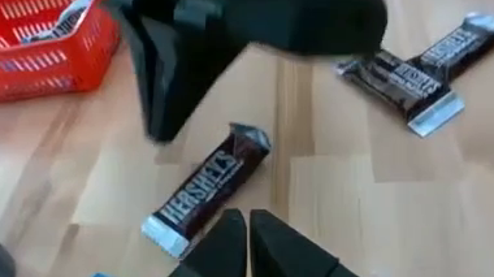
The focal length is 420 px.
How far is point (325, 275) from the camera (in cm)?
7.0
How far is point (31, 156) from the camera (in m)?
0.309
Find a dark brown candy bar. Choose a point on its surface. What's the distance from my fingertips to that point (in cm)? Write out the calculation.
Where the fingertips would meet: pixel (248, 227), depth ≈ 11.0 cm
Dark brown candy bar: pixel (172, 226), depth ≈ 22.5 cm
Ahead = object depth - fingertip depth = 22.5 - 11.0 = 11.5 cm
Right of the fingertips ≈ -3.0 cm
Down from the fingertips ≈ 2.0 cm
Straight-line distance = √(ahead² + right² + down²) = √(11.5² + (-3.0)² + 2.0²) = 12.1 cm
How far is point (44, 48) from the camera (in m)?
0.309
